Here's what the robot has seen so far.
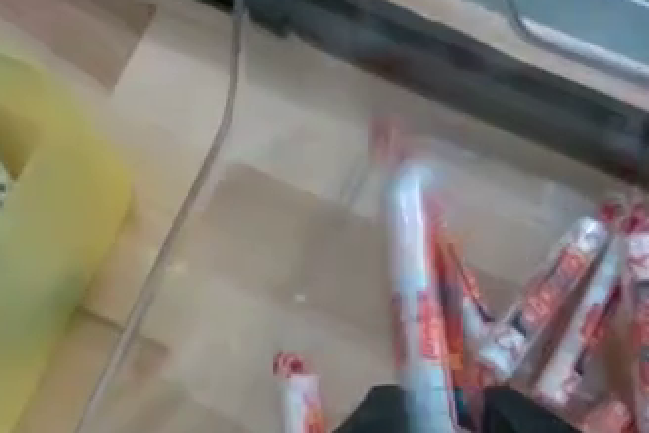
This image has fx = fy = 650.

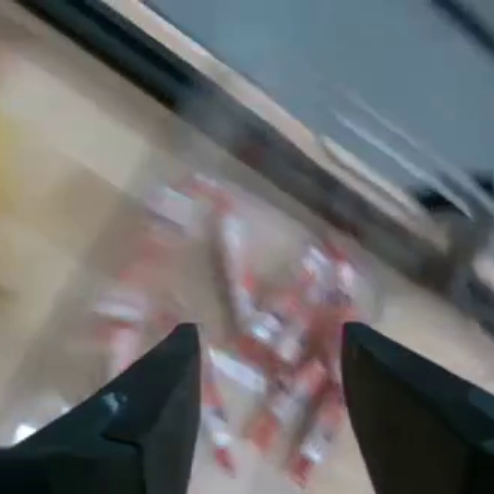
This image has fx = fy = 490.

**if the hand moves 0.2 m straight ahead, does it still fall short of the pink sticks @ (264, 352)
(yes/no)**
no

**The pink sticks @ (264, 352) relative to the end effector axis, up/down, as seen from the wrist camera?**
down by 0.080 m

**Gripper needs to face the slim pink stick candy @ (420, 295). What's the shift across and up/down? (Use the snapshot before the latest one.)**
left by 0.006 m and up by 0.017 m

